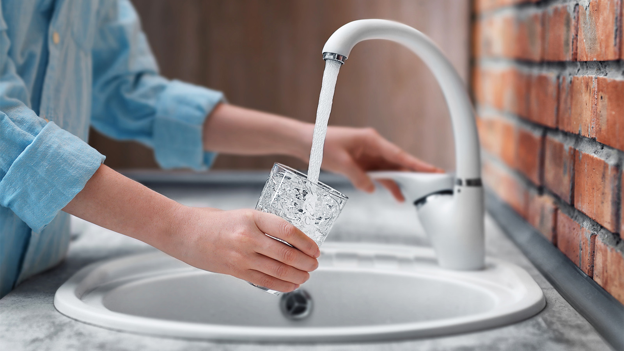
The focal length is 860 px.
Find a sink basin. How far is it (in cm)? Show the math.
Pixel: (331, 287)
Opposite edges: (54, 298), (541, 295)
Apparent span = sqrt((541 - 54)^2 + (298 - 295)^2) = 487 px
Physical span: about 53.3 cm
Distance from the camera = focal length * physical span / apparent span = 860 * 53.3 / 487 = 94.1 cm
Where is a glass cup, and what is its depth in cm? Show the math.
Pixel: (300, 204)
Opposite edges: (270, 173), (329, 231)
Apparent span = sqrt((329 - 270)^2 + (231 - 173)^2) = 83 px
Physical span: about 7.3 cm
Distance from the camera = focal length * physical span / apparent span = 860 * 7.3 / 83 = 75.6 cm
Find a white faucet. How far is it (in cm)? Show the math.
Pixel: (435, 192)
Opposite edges: (384, 19), (478, 268)
Apparent span = sqrt((478 - 384)^2 + (268 - 19)^2) = 266 px
Physical span: about 28.4 cm
Distance from the camera = focal length * physical span / apparent span = 860 * 28.4 / 266 = 91.8 cm
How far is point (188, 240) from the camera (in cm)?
77.1
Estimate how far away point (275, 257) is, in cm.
75.4
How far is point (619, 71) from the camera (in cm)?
74.3
